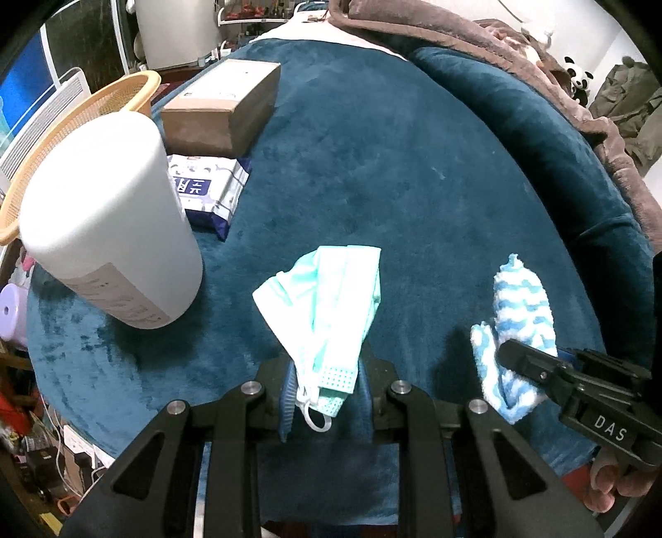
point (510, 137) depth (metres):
0.395
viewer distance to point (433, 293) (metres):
0.241
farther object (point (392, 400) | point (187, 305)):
point (187, 305)
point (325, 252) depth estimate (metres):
0.117
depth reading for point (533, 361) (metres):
0.105
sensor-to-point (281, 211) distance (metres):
0.245
